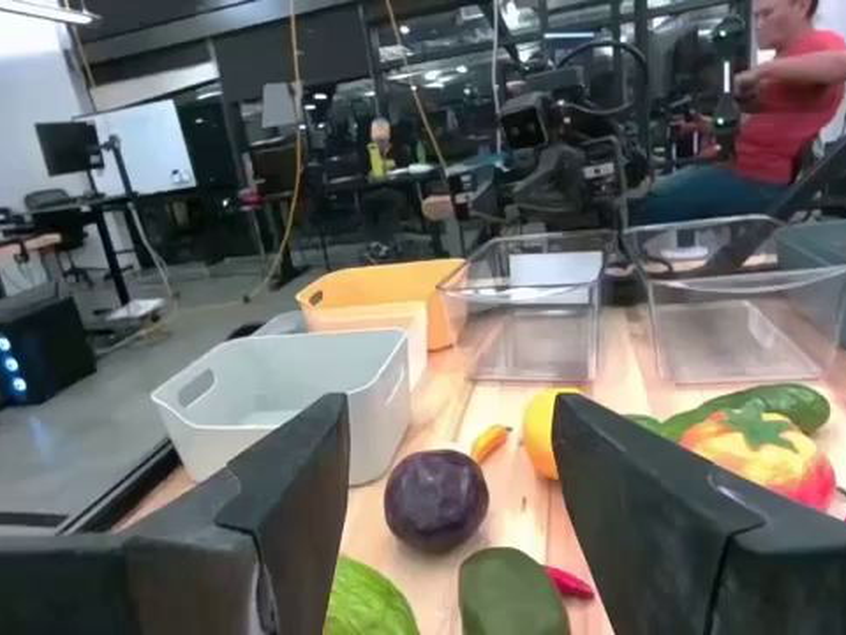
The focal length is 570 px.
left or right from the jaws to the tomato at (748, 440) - right
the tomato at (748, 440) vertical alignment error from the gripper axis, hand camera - down 111 mm
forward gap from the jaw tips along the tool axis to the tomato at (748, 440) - 175 mm
